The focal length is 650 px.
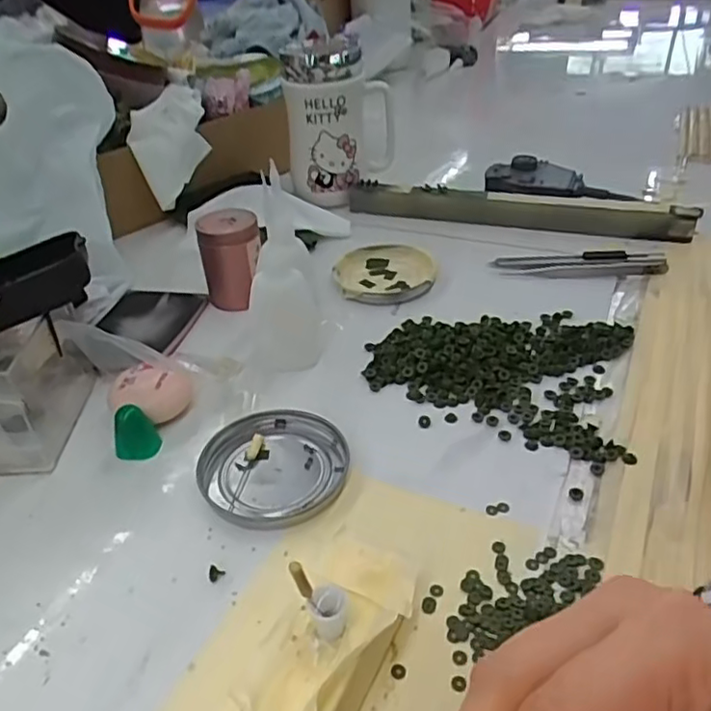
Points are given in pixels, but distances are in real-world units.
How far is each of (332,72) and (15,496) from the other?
1.396 feet

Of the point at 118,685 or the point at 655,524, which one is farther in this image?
the point at 655,524

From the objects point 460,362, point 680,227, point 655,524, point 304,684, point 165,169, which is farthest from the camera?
point 165,169

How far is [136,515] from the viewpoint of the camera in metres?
0.333

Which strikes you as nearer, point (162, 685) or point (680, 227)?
point (162, 685)

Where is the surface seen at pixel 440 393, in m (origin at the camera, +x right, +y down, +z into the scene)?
(0.052, 0.023, 0.395)

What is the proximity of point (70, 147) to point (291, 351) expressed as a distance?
0.251m

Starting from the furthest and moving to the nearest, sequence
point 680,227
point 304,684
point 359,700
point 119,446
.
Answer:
point 680,227 → point 119,446 → point 359,700 → point 304,684

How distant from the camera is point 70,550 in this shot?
0.316 metres

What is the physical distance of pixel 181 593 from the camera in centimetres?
29.4

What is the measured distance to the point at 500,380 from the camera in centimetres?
39.8

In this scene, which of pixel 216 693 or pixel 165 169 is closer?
pixel 216 693

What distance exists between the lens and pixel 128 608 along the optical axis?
29.0 cm

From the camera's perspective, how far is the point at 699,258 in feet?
1.675

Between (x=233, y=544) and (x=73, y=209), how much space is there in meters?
0.328

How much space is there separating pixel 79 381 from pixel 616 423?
33.2 centimetres

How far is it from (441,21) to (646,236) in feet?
2.330

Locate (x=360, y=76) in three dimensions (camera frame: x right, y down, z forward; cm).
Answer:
(0.5, -25.2, 58.8)

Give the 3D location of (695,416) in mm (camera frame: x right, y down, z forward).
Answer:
(186, 34, 358)

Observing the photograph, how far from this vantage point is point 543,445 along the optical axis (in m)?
0.358

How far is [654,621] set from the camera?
0.161 metres

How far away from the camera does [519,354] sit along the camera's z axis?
1.373 ft

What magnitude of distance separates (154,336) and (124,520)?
0.542ft
